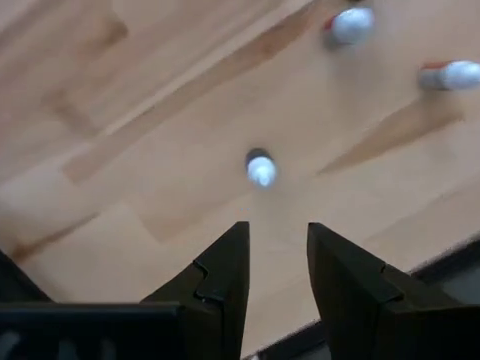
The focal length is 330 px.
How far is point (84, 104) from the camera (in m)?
0.223
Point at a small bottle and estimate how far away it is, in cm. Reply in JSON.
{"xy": [463, 74], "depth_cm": 18.9}
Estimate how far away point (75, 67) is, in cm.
21.5
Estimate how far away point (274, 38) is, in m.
0.216
